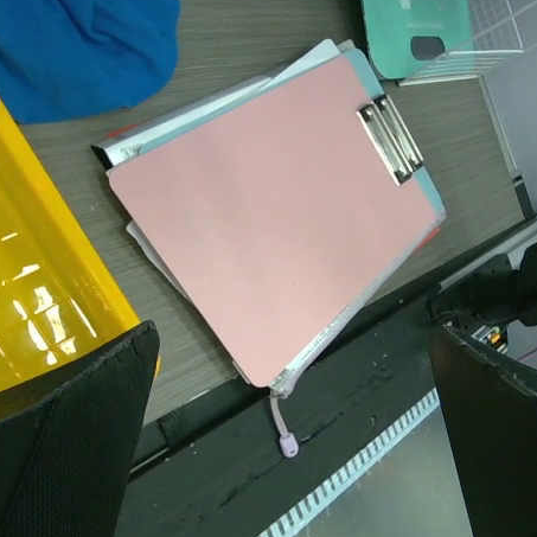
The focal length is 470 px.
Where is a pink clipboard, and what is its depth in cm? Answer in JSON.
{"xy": [273, 208], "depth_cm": 44.0}
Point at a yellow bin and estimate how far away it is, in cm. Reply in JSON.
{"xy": [25, 299], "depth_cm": 32.7}
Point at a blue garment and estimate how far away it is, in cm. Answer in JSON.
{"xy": [66, 50], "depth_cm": 33.3}
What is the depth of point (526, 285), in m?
0.53
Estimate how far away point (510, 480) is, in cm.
9.3
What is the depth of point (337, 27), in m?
0.56
